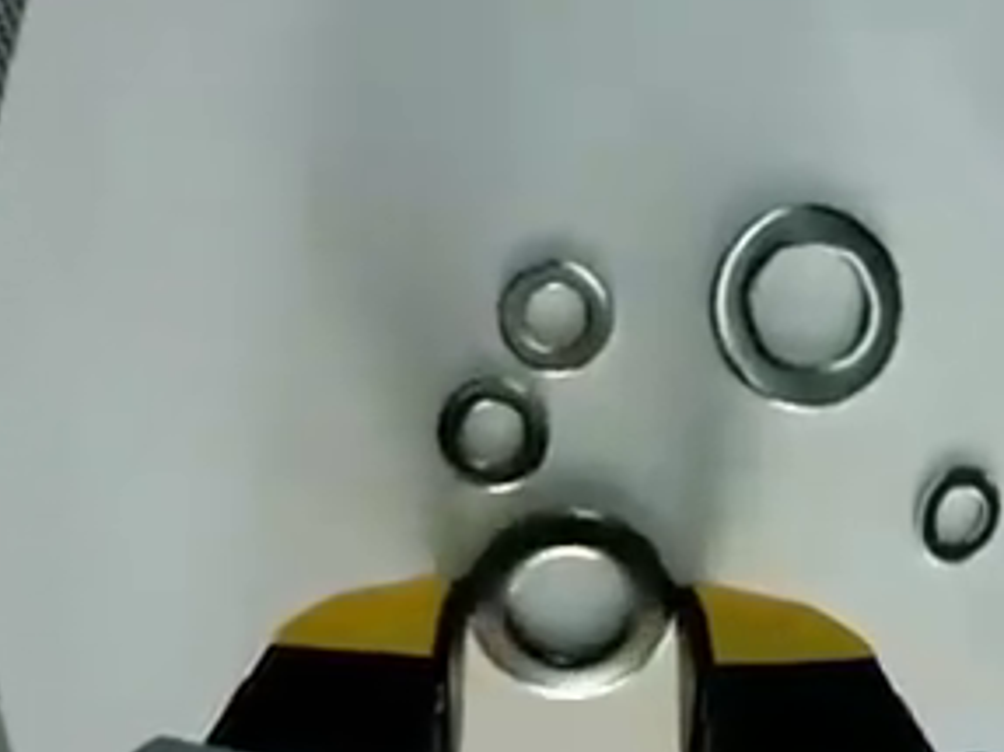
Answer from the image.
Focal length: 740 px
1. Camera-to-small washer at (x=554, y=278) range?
Approximately 13.0 centimeters.
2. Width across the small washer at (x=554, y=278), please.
Looks like 2.0 centimeters.
